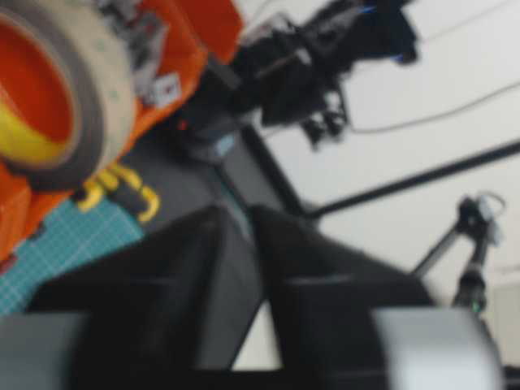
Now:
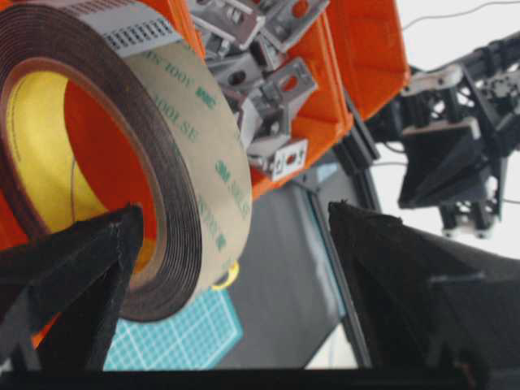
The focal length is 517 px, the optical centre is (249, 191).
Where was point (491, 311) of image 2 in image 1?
on the gripper
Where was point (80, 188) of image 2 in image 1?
[9, 122]
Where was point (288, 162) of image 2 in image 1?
[167, 92]
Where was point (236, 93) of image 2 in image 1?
hidden
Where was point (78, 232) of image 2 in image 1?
on the gripper
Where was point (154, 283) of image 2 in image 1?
[79, 145]
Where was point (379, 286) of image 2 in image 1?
on the gripper
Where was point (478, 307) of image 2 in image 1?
on the gripper
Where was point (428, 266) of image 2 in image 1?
on the gripper
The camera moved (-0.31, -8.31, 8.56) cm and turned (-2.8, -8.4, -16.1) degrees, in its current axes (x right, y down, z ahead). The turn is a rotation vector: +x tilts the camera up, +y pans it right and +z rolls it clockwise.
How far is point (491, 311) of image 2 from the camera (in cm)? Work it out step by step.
Same point in image 1: it moves with the camera, so can't triangulate
Depth ≈ 8.8 cm
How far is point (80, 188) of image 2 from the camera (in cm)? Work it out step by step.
Same point in image 1: (9, 122)
Lens distortion: small
With the camera's turn undone = (9, 122) rotated by (2.8, 8.4, 16.1) degrees = (123, 49)
Parallax in y = 49 − 188 = -139 px
Pixels from centre = 49 − 191 = -142 px
Depth = (focal length × move down − pixels from centre × move ahead) ÷ parallax = (517 × (-8.31) − (-142) × 8.56) ÷ (-139) = (-4296.27 − (-1215.52)) ÷ (-139) = -3080.75 ÷ (-139) = 22.2 cm
